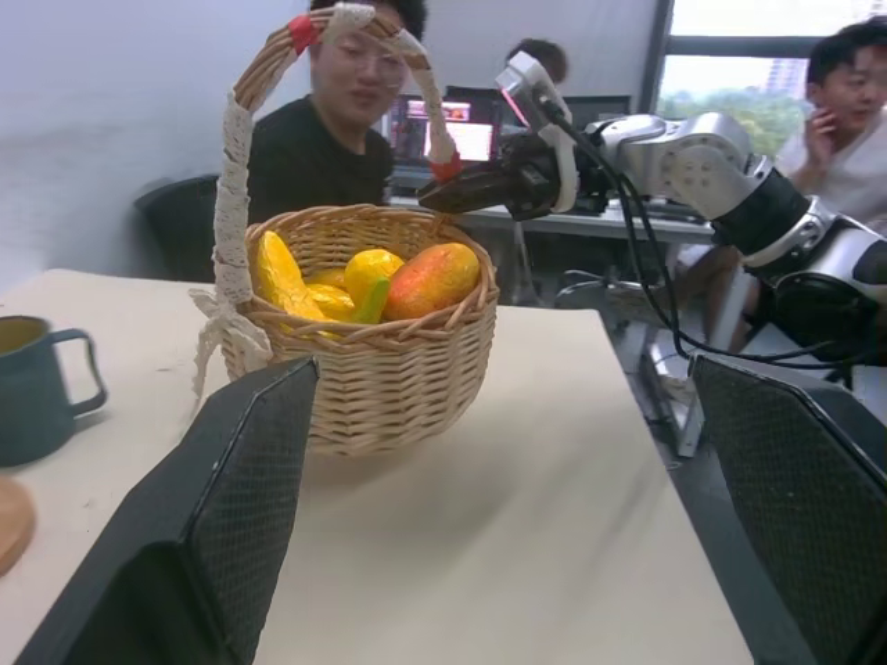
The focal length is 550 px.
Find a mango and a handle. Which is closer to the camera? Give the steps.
Mango: at (438, 277), depth ≈ 36.5 cm
Handle: at (63, 335), depth ≈ 41.8 cm
Depths: 36.5 < 41.8
Closer to the camera: mango
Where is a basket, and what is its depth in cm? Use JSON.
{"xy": [398, 380], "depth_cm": 30.5}
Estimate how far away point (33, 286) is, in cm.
67.1
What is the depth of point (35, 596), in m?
0.29
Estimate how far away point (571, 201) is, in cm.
40.6
